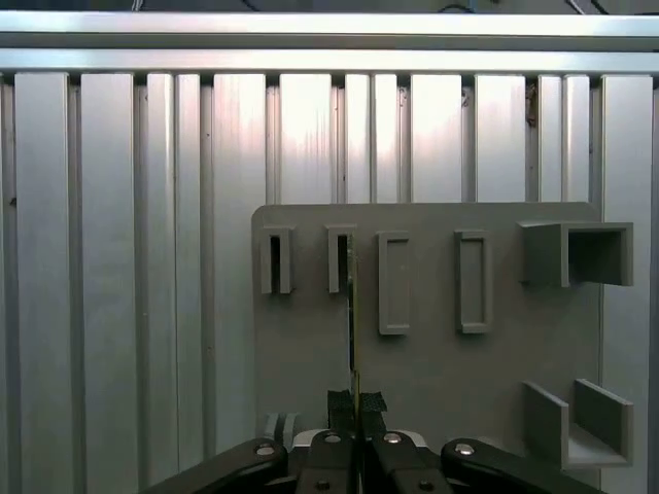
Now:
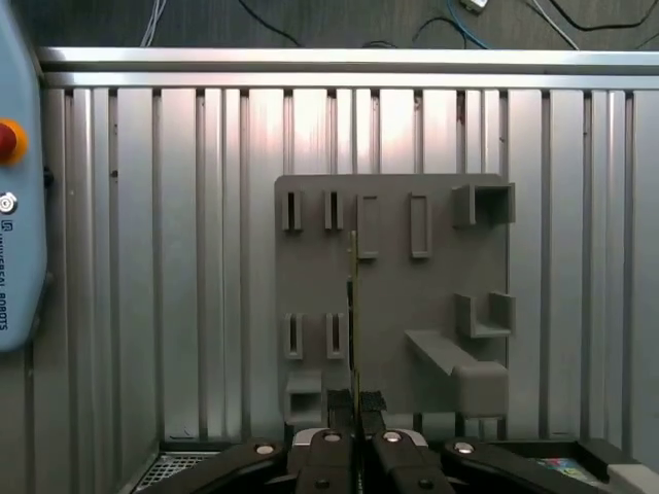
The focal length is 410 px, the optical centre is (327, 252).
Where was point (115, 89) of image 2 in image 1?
[11, 74]
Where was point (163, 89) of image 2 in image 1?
[83, 74]
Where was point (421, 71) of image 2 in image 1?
[474, 48]
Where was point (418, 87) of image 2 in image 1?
[468, 72]
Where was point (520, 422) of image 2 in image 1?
out of view
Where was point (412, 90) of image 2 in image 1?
[459, 75]
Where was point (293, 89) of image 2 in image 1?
[281, 74]
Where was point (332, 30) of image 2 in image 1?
hidden
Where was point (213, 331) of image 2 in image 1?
[160, 439]
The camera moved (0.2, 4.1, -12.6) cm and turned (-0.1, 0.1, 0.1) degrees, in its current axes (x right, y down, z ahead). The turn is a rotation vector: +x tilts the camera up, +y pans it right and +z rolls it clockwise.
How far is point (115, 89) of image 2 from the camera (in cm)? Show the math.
In image 1: (11, 74)
Lens distortion: small
With the camera's turn undone = (11, 74) rotated by (0.1, -0.1, -0.1) degrees = (9, 73)
Parallax in x = 9 - 115 = -106 px
Pixels from centre = 9 - 327 = -318 px
Depth = (focal length × move right - pixels from centre × move ahead) / parallax = (410 × 0.2 - (-318) × (-12.6)) / (-106) = (82 - 4006.8) / (-106) = -3924.8 / (-106) = 37.0 cm
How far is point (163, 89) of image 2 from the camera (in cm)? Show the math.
In image 1: (83, 74)
Lens distortion: small
With the camera's turn undone = (83, 74) rotated by (0.1, -0.1, -0.1) degrees = (82, 73)
Parallax in x = 82 - 163 = -81 px
Pixels from centre = 82 - 327 = -245 px
Depth = (focal length × move right - pixels from centre × move ahead) / parallax = (410 × 0.2 - (-245) × (-12.6)) / (-81) = (82 - 3087) / (-81) = -3005 / (-81) = 37.1 cm
